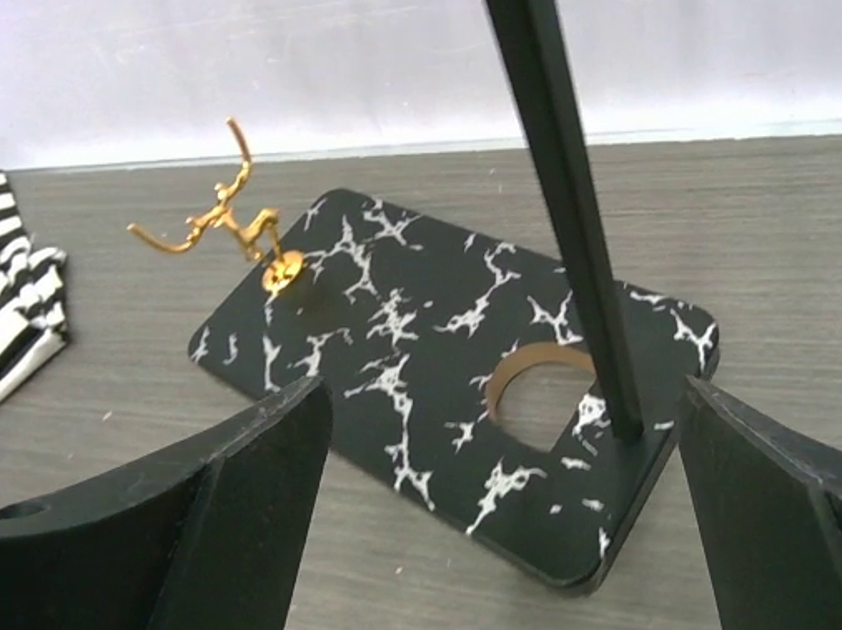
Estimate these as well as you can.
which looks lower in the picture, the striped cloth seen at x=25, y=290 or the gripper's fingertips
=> The gripper's fingertips.
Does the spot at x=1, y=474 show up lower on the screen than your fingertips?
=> Yes.
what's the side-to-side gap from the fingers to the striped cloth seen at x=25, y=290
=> Left by 0.331m.
